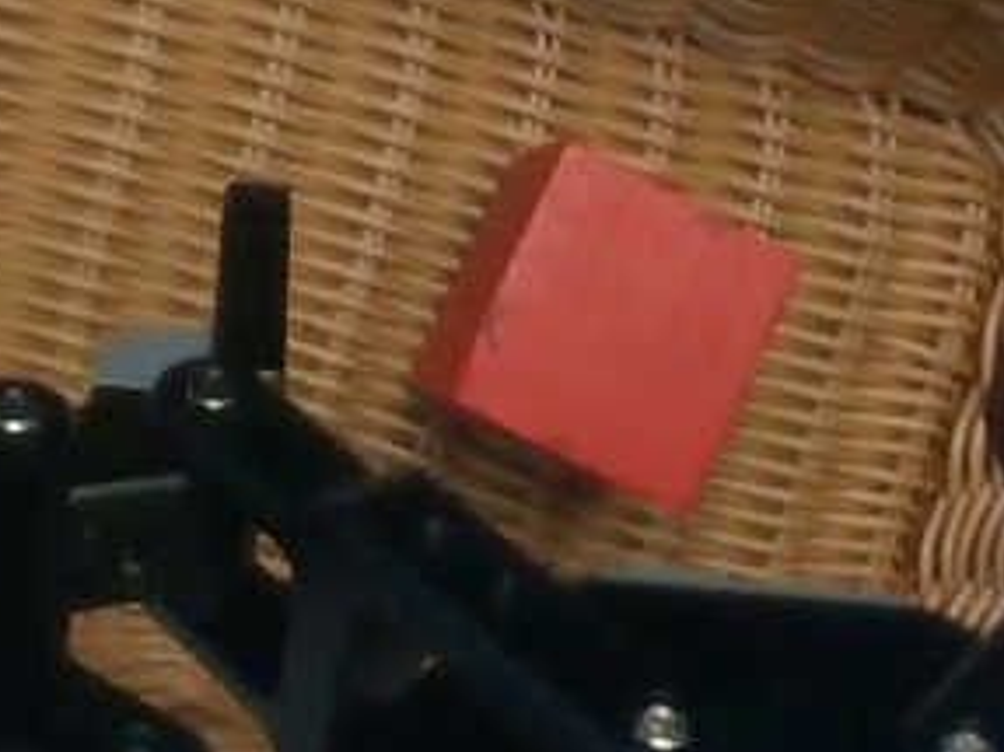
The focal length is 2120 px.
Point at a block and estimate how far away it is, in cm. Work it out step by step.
Location: (606, 327)
Edge pixels: (470, 254), (746, 383)
Size in the image = √((746 - 470)² + (383 - 254)²) = 305 px
True size ≈ 5.8 cm
Depth = focal length · true size / size in the image = 2120 · 5.8 / 305 = 40.3 cm
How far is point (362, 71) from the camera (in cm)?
41.6
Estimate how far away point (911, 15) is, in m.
0.398
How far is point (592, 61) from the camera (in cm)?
42.3
